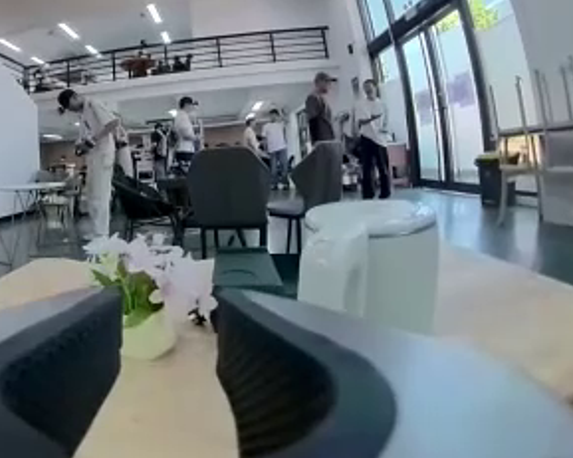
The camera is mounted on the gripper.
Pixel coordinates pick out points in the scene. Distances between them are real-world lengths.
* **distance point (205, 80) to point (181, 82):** 1.8 ft.
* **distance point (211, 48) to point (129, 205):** 17.1 ft.
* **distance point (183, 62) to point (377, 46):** 13.2 ft.
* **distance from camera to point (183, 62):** 18.5 ft.
